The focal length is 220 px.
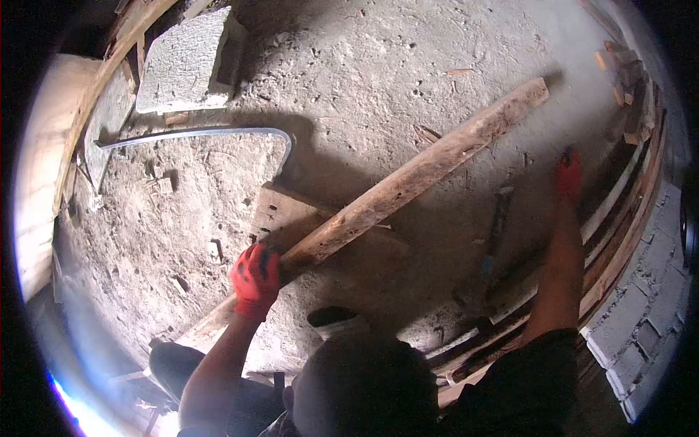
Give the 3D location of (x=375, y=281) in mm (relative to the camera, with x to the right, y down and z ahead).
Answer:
(41, 137, 477)

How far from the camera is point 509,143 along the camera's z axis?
1.238 feet

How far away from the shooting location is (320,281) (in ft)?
1.536

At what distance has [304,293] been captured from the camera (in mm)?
479

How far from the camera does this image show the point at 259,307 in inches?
12.78

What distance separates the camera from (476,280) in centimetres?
48.1

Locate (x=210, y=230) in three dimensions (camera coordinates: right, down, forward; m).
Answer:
(-0.319, 0.024, 0.411)

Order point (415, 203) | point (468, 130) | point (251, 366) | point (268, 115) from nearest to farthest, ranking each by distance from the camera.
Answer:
1. point (468, 130)
2. point (268, 115)
3. point (415, 203)
4. point (251, 366)

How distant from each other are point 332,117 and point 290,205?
16.3cm

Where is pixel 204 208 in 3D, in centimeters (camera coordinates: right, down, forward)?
(-31.9, -2.2, 39.2)

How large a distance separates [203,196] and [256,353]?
0.518 m

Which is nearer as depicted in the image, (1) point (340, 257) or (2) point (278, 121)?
(2) point (278, 121)

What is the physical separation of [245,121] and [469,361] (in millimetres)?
815

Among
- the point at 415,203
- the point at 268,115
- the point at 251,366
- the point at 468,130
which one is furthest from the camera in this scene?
the point at 251,366

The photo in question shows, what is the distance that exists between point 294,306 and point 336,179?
321 millimetres

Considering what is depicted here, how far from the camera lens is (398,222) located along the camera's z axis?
1.392 ft

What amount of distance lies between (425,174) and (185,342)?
752mm

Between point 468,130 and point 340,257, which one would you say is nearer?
point 468,130

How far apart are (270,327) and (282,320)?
0.054 metres

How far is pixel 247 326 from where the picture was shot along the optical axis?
0.306 metres

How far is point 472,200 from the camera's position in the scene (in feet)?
1.370

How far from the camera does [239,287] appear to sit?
0.319 meters

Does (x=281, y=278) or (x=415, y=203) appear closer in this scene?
(x=281, y=278)
